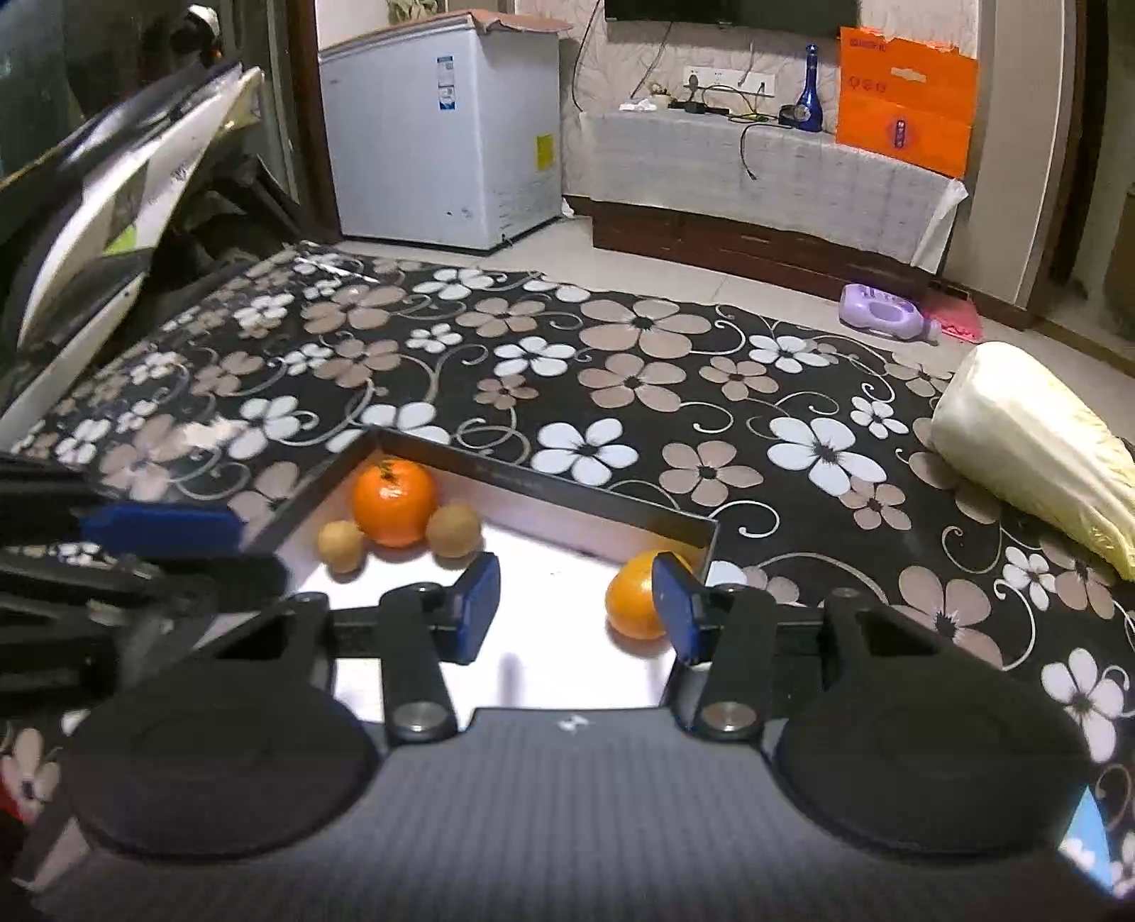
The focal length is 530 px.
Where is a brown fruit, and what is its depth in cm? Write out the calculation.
Pixel: (455, 526)
Opposite edges: (425, 530), (481, 530)
Span in pixels = 481 - 425 = 56 px
Actual span: about 2.5 cm
Depth = focal length * actual span / span in pixels = 530 * 2.5 / 56 = 23.7 cm
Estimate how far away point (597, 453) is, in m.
0.30
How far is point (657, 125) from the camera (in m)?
1.44
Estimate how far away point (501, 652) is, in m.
0.20
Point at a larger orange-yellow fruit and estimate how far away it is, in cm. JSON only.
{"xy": [396, 497], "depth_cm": 22.7}
